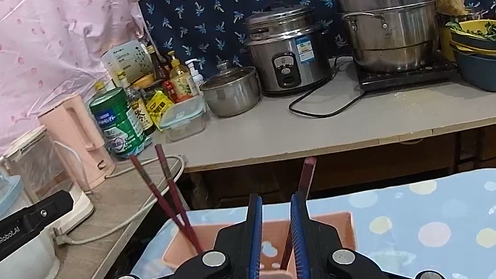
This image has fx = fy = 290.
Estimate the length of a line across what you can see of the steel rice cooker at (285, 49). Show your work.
Actual size ≈ 22.6 cm
Edge pixels: (252, 57), (323, 42)
Apparent size = √((323 − 252)² + (57 − 42)²) = 73 px
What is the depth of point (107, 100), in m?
0.737
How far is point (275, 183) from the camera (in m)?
0.806
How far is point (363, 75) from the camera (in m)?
0.750
